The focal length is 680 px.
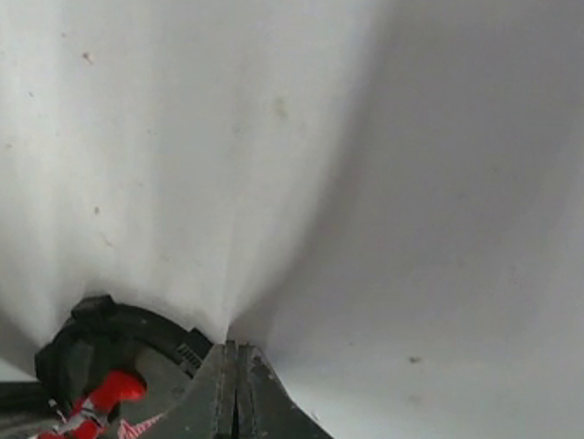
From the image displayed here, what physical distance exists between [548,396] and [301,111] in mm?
70

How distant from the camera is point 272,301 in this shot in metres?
0.140

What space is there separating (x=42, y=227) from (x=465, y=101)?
98mm

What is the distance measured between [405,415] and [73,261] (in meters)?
0.082

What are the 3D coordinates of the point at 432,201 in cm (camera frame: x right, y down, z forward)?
(2.4, -0.3, 11.9)

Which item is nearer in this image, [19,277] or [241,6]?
[241,6]

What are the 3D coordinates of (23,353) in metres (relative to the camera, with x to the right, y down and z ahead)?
(-0.073, 0.036, 0.176)

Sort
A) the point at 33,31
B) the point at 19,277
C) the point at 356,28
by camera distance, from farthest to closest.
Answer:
1. the point at 19,277
2. the point at 33,31
3. the point at 356,28

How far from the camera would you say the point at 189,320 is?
0.493 ft

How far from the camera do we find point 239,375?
0.120m

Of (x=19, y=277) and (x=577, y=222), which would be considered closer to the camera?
(x=577, y=222)

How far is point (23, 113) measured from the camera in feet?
0.462

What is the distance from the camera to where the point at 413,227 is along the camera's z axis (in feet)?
0.400

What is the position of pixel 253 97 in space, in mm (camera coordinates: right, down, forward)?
(-7, -21, 122)

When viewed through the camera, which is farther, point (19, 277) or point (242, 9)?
point (19, 277)

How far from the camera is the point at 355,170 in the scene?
0.121 meters

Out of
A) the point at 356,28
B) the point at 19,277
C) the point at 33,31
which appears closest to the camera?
the point at 356,28

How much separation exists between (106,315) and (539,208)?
96mm

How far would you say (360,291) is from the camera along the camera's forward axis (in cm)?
13.1

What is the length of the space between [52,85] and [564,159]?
9.6 cm

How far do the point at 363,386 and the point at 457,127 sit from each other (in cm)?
5.9

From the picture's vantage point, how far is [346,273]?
131 millimetres

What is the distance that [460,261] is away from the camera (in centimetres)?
12.2
